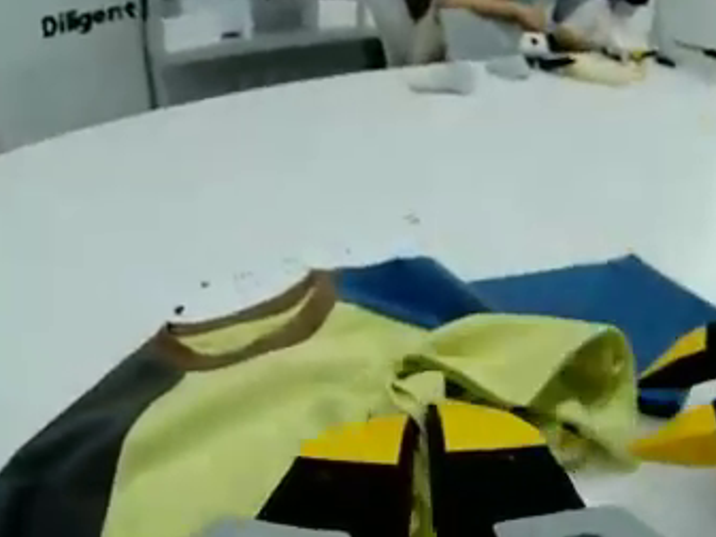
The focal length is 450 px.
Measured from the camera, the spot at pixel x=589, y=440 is 8.5 in away.
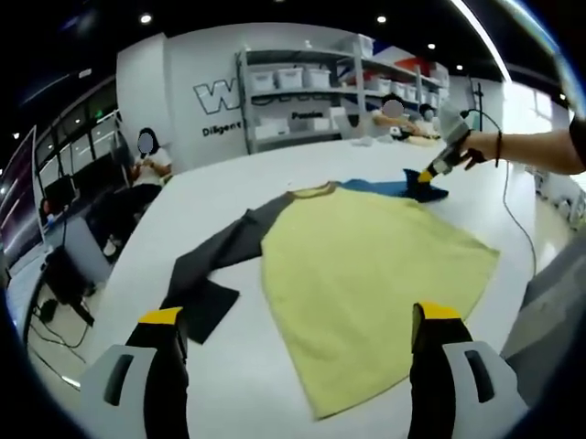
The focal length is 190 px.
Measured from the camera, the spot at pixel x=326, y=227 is 13.4 in away.
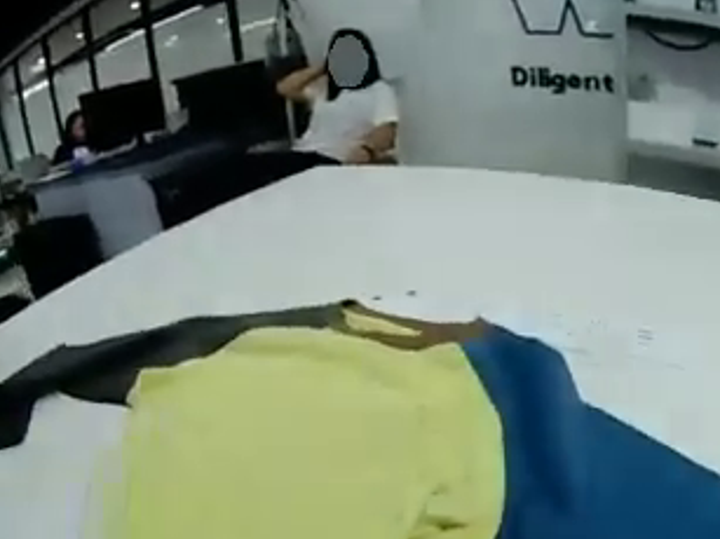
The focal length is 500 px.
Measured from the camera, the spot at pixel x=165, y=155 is 84.4 in away.
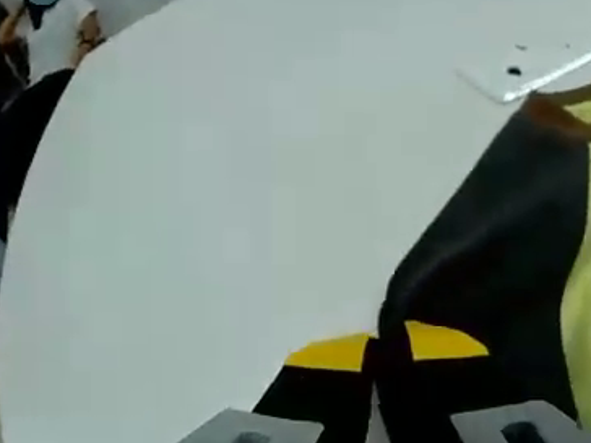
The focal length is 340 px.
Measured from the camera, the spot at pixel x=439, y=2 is 10.1 in away.
